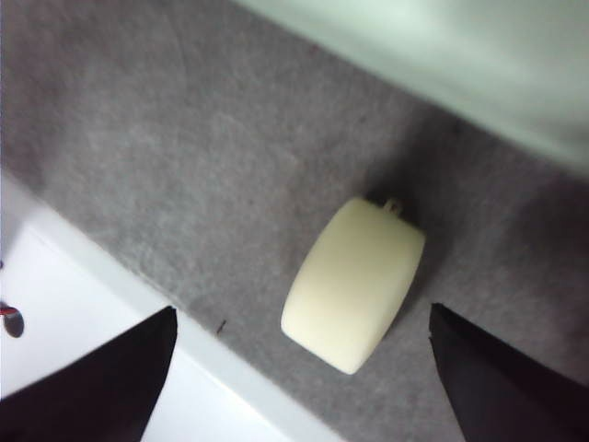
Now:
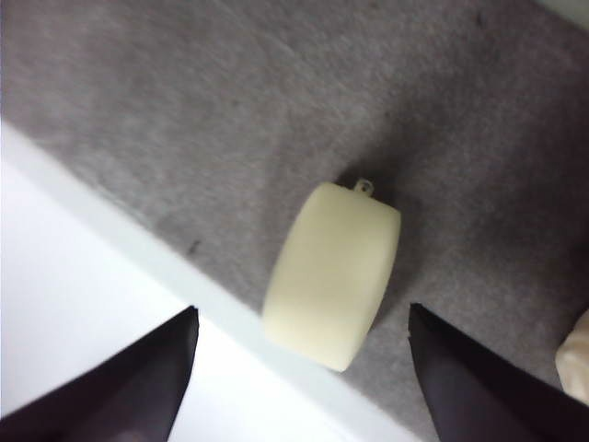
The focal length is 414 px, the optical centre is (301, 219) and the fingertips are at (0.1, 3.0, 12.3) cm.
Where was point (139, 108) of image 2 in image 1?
[172, 207]
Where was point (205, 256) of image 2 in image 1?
[232, 335]
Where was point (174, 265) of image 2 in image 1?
[204, 342]
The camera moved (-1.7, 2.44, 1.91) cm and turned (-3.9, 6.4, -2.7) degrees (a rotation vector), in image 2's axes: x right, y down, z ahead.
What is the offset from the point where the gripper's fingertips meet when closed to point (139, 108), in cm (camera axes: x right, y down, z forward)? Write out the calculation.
Same point in image 1: (172, 207)
Lens distortion: small
Without the rotation = (172, 207) rotated by (3.9, -6.4, 2.7) degrees = (120, 170)
Disparity in y = 170 − 108 = 62 px
Pixels from centre = 170 − 219 = -49 px
Depth = (focal length × move down − pixels from centre × move ahead) ÷ disparity = (414 × 2.44 − (-49) × 1.91) ÷ 62 = (1010.16 − (-93.59)) ÷ 62 = 1103.75 ÷ 62 = 17.8 cm
Right of the camera = (x − centre x) × depth ÷ focal length = (139 − 301) × 17.8 ÷ 414 = -7.0 cm
Down from the camera = (y − centre y) × depth ÷ focal length = (108 − 219) × 17.8 ÷ 414 = -4.8 cm
Offset = (right, down, depth) − fingertips = (-7.0, -4.8, 17.8) − (0.1, 3.0, 12.3) = (-7.1, -7.8, 5.5) cm
Between the fingers? no
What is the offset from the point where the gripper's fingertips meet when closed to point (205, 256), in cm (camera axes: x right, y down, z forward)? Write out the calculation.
Same point in image 1: (232, 335)
Lens distortion: small
Without the rotation = (232, 335) rotated by (3.9, -6.4, 2.7) degrees = (180, 303)
Disparity in y = 303 − 256 = 47 px
Pixels from centre = 303 − 219 = 84 px
Depth = (focal length × move down − pixels from centre × move ahead) ÷ disparity = (414 × 2.44 − 84 × 1.91) ÷ 47 = (1010.16 − 160.44) ÷ 47 = 849.72 ÷ 47 = 18.1 cm
Right of the camera = (x − centre x) × depth ÷ focal length = (205 − 301) × 18.1 ÷ 414 = -4.2 cm
Down from the camera = (y − centre y) × depth ÷ focal length = (256 − 219) × 18.1 ÷ 414 = 1.6 cm
Offset = (right, down, depth) − fingertips = (-4.2, 1.6, 18.1) − (0.1, 3.0, 12.3) = (-4.3, -1.4, 5.8) cm
Between the fingers? no
